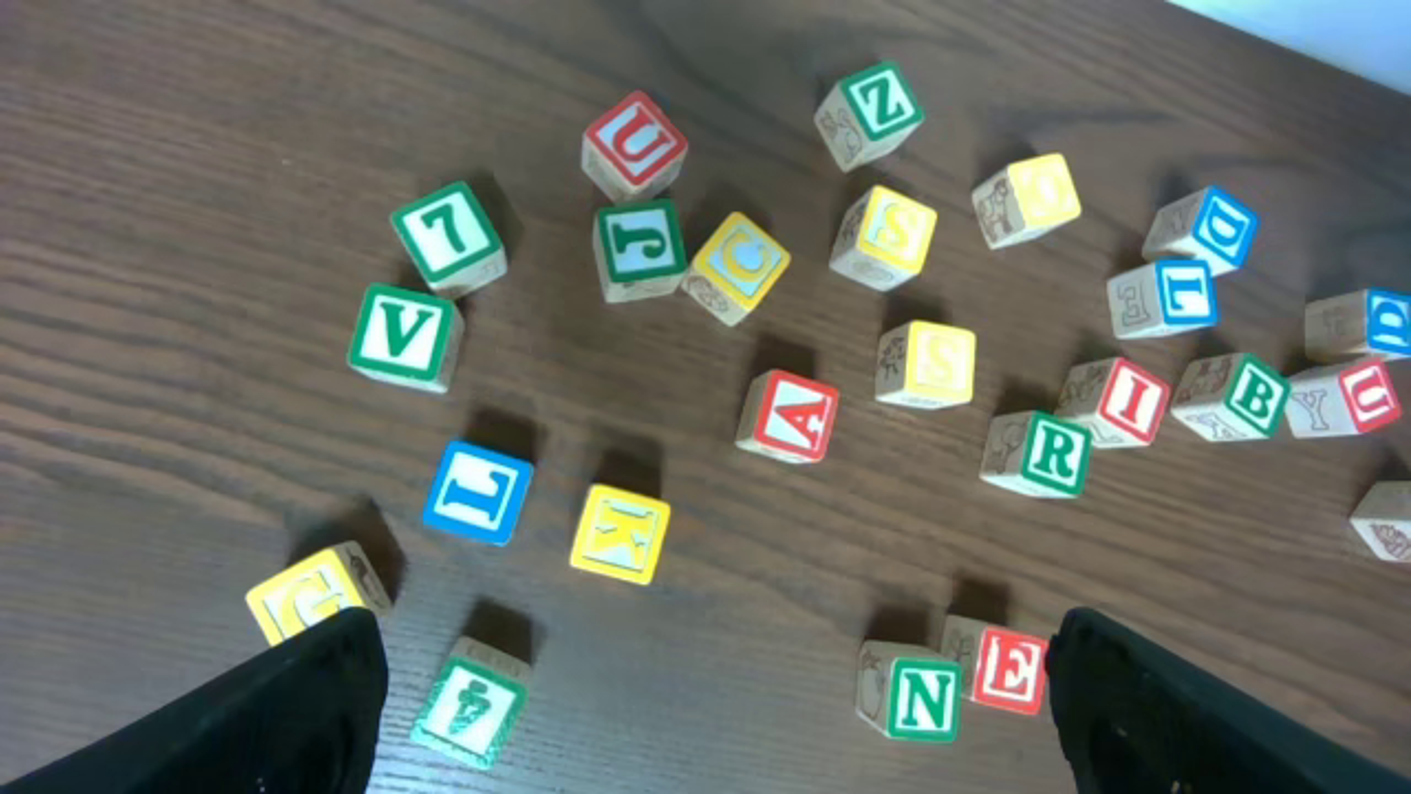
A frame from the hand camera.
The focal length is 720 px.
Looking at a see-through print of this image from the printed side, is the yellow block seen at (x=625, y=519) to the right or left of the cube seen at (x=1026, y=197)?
left

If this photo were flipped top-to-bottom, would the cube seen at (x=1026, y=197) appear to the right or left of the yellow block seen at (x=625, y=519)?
right

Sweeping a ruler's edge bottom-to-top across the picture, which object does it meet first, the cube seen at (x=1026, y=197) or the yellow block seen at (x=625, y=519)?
the yellow block

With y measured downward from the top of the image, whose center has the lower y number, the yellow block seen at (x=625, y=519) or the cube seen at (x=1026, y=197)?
the cube

